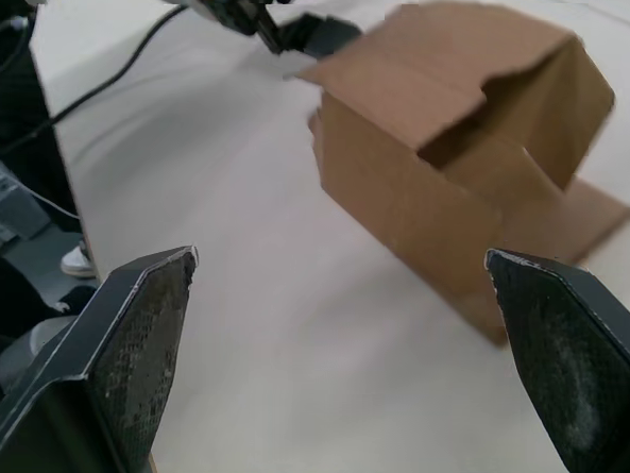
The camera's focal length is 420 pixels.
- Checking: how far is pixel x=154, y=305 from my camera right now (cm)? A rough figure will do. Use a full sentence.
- From where the picture was taken, pixel x=154, y=305 is about 8 cm away.
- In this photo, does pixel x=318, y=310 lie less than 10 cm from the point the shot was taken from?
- No.
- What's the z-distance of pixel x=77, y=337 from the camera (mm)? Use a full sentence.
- In this image, the depth of pixel x=77, y=337 is roughly 63 mm.
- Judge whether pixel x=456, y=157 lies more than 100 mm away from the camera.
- Yes.
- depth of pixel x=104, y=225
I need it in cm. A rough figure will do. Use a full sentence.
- Pixel x=104, y=225 sits 28 cm from the camera.
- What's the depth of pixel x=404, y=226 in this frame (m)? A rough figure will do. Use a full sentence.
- Along the camera's viewing axis, pixel x=404, y=226 is 0.20 m out.
